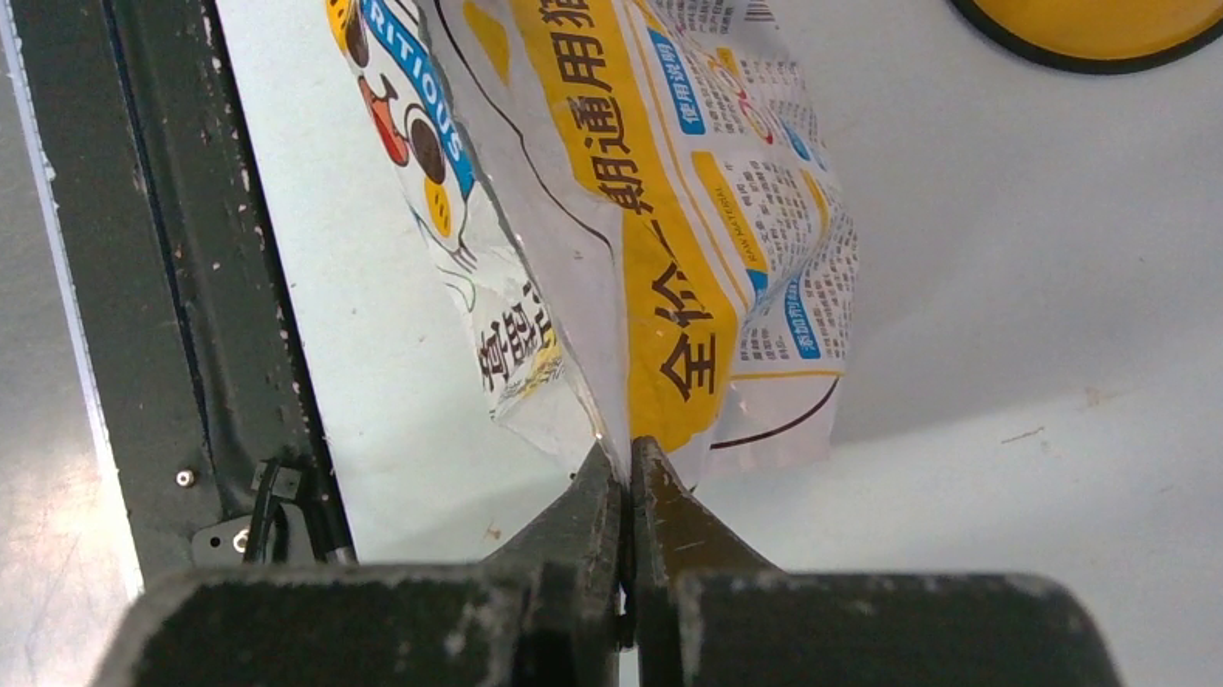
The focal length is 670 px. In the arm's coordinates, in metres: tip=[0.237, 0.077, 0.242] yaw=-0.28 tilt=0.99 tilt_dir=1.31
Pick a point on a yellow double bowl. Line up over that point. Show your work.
Yellow double bowl: pixel (1095, 37)
Where the gripper would land: (645, 446)
Gap right in the picture ≈ 0.260 m
Gap up in the picture ≈ 0.231 m
Picture right, in the arm's axes = (cos(yaw), sin(yaw)) = (cos(-0.28), sin(-0.28)) = (0.961, -0.276)
Picture up, in the arm's axes = (-sin(yaw), cos(yaw)) = (0.276, 0.961)
Move = gap right · picture right + gap up · picture up = 0.260 · (0.961, -0.276) + 0.231 · (0.276, 0.961) = (0.314, 0.150) m
New position = tip + move = (0.237, 0.077) + (0.314, 0.150) = (0.551, 0.227) m
Length of the move = √(0.314² + 0.150²) = 0.348 m
Lined up to begin with (within 0.02 m)? 0.348 ≥ 0.02, so no
